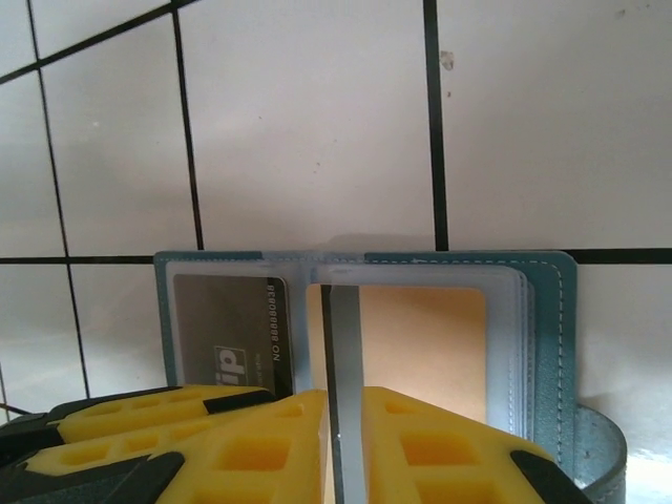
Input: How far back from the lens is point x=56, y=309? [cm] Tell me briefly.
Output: The camera is separated from point x=56, y=309 by 23.1 cm.
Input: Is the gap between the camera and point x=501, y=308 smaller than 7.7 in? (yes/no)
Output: Yes
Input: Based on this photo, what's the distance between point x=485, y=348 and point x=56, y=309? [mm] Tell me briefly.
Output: The distance from point x=485, y=348 to point x=56, y=309 is 231 mm.
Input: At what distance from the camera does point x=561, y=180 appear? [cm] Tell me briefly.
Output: From where the picture was taken, point x=561, y=180 is about 10.6 cm away.
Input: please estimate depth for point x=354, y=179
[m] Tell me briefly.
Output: Relative to the camera, point x=354, y=179 sits at a depth of 0.134 m.
